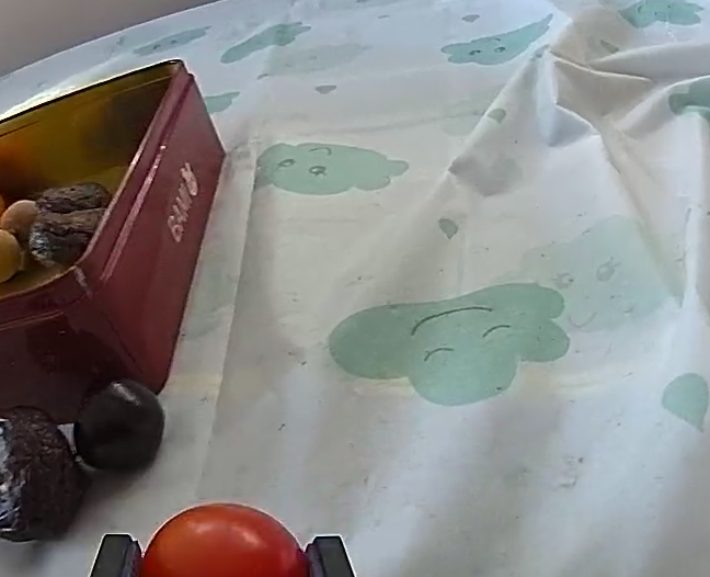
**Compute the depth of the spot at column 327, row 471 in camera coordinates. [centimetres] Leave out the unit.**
16.2

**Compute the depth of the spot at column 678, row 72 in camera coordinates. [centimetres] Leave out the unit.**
28.6

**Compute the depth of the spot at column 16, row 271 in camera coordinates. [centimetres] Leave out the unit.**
27.7

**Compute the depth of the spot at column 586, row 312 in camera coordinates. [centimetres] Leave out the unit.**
18.5

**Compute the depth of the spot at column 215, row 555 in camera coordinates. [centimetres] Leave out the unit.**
10.2

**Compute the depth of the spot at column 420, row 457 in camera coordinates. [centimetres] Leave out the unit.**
16.0

